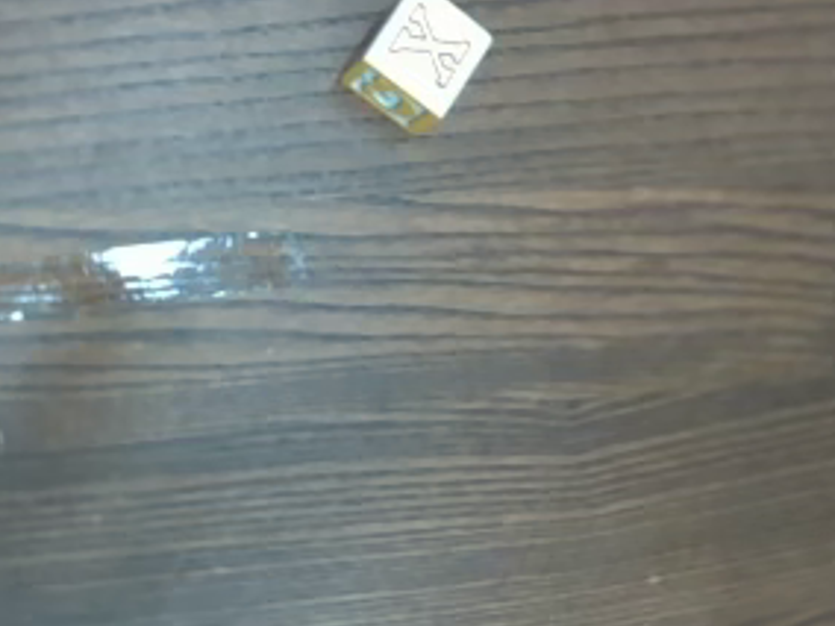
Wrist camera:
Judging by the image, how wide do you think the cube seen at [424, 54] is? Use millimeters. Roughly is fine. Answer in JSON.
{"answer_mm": 30}
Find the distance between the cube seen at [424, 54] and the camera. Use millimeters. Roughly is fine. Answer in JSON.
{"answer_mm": 284}
